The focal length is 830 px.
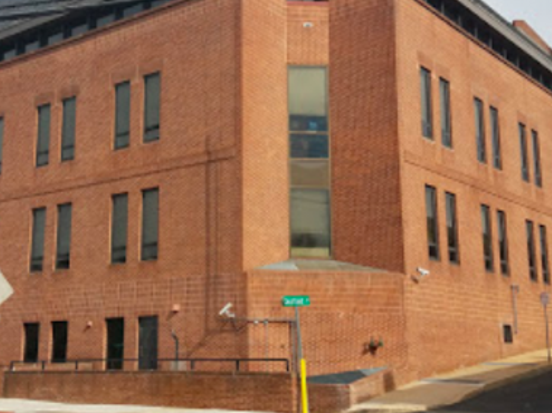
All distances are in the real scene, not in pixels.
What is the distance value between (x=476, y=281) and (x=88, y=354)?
44.9 feet

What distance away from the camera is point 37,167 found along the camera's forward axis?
31.3 m

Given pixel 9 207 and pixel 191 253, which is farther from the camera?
pixel 9 207

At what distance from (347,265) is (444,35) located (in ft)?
33.6

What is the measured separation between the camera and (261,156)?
85.2ft

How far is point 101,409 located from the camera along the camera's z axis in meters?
21.2

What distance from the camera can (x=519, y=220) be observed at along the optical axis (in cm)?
3405

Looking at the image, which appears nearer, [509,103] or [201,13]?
[201,13]

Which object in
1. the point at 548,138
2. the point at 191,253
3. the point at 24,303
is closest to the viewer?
the point at 191,253

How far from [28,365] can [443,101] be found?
692 inches

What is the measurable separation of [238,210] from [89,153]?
754 cm

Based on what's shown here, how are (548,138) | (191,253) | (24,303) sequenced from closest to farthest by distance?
(191,253)
(24,303)
(548,138)

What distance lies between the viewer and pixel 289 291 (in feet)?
79.1

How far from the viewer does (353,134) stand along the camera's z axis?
2686 centimetres

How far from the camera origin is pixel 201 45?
2706cm

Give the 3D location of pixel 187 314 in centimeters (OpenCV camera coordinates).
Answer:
(-269, 327, 2532)

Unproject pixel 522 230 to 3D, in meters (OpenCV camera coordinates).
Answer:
(10.02, 0.97, 34.22)

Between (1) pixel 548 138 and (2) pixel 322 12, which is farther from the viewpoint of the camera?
(1) pixel 548 138

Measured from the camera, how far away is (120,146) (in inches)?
1138

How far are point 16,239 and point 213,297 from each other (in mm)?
10353

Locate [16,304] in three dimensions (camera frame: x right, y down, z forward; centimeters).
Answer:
(-953, 361, 3065)

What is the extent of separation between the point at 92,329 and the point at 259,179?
7824 millimetres

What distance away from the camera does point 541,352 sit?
3272 cm
